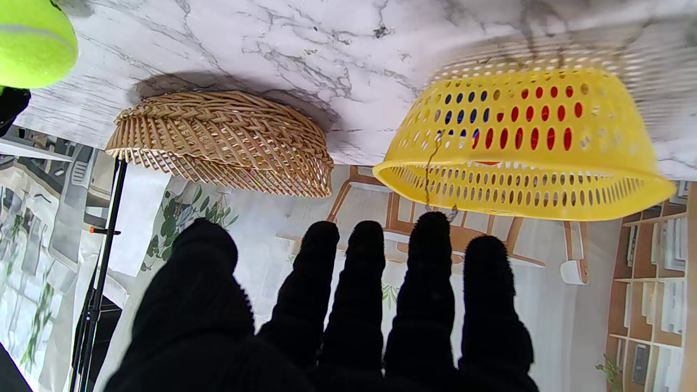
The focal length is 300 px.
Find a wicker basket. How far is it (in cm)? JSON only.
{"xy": [226, 139], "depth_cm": 26.4}
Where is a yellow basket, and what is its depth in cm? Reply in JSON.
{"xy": [529, 142], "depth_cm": 14.7}
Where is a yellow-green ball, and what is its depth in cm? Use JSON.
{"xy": [37, 34], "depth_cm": 17.0}
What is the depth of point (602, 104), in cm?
14.5
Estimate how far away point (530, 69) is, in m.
0.176
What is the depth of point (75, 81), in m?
0.339
